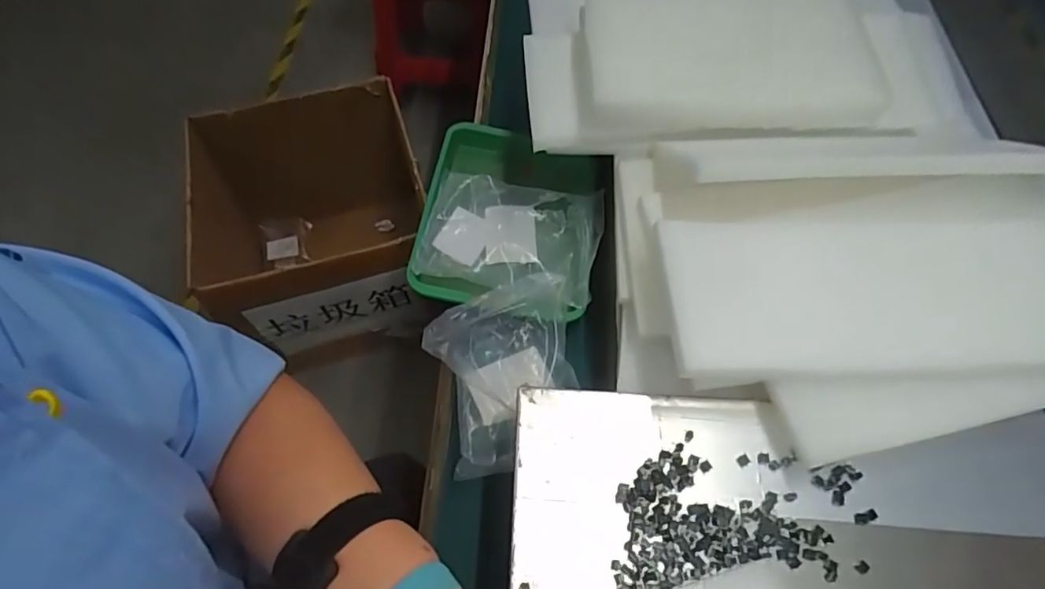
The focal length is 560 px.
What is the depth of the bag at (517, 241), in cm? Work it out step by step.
Edge pixels: (417, 238), (600, 238)
Actual size ≈ 18.2 cm
Size in pixels = 600 − 417 = 183 px
Distance = focal length × actual size ÷ size in pixels = 560 × 18.2 ÷ 183 = 55.7 cm
